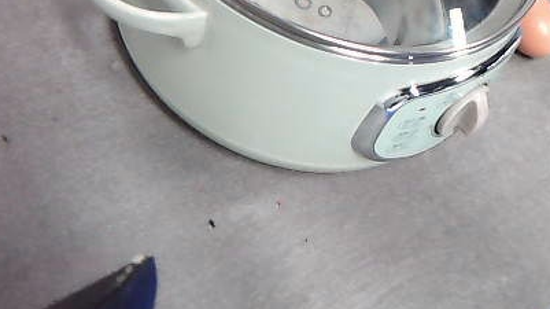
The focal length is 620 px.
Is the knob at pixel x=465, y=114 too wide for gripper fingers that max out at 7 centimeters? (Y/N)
N
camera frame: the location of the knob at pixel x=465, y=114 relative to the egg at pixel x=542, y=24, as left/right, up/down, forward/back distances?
Left 8.8 centimeters, then down 8.4 centimeters, then back 16.0 centimeters
